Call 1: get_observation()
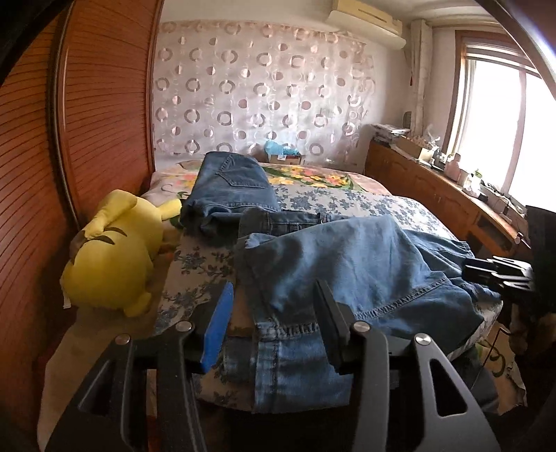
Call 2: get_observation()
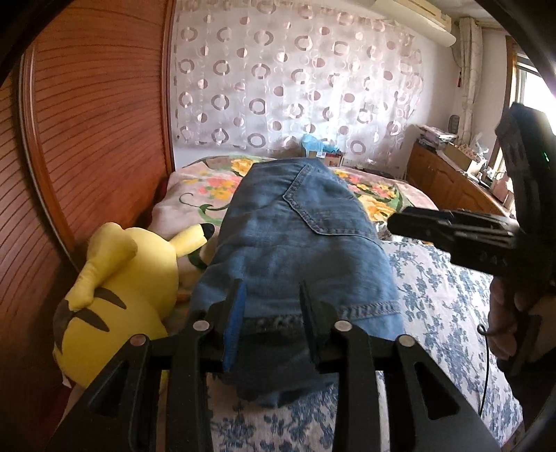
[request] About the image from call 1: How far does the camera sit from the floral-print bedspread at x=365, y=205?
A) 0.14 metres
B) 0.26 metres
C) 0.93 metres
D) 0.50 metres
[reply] D)
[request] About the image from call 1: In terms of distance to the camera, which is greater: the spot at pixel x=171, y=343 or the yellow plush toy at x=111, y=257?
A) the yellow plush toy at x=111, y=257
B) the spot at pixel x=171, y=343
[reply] A)
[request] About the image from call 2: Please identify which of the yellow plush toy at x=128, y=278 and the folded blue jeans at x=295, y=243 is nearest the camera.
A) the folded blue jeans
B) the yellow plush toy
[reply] A)
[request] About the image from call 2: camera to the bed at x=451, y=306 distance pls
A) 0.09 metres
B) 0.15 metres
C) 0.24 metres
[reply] C)
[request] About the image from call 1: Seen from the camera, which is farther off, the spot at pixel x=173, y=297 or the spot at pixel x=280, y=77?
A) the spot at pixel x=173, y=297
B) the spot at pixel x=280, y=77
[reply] B)
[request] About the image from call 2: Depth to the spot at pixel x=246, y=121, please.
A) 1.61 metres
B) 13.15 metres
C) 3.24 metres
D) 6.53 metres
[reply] A)
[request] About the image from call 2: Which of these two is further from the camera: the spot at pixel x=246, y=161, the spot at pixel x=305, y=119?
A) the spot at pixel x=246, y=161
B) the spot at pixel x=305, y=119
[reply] B)
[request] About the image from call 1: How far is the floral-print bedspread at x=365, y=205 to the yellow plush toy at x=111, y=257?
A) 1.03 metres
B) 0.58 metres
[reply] B)
